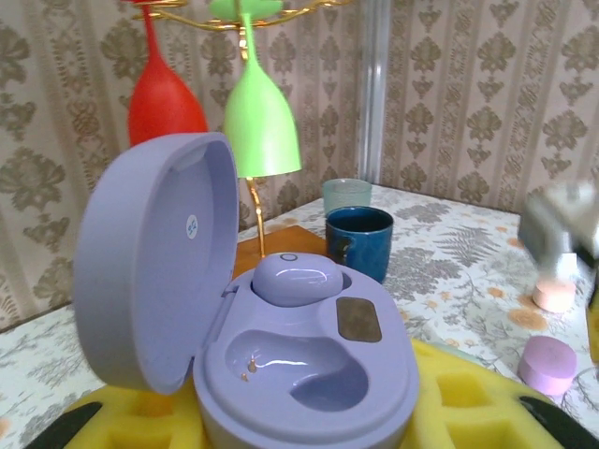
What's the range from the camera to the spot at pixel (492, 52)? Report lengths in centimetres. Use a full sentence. The camera sees the spot at pixel (492, 52) at a depth of 69.9 cm.
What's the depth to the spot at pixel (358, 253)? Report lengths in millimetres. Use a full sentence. The depth of the spot at pixel (358, 253) is 451 mm.
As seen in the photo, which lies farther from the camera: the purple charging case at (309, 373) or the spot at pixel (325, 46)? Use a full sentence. Between the purple charging case at (309, 373) and the spot at pixel (325, 46), the object deeper in the scene is the spot at pixel (325, 46).
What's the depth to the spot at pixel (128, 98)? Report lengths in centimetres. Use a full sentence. The spot at pixel (128, 98) is at a depth of 47.0 cm.
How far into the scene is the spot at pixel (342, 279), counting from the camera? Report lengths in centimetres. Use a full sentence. Seen from the camera, the spot at pixel (342, 279) lies at a depth of 8.5 cm.
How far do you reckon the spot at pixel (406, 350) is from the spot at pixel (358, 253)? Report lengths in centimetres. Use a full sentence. Taking depth into account, the spot at pixel (406, 350) and the spot at pixel (358, 253) are 38.7 cm apart.
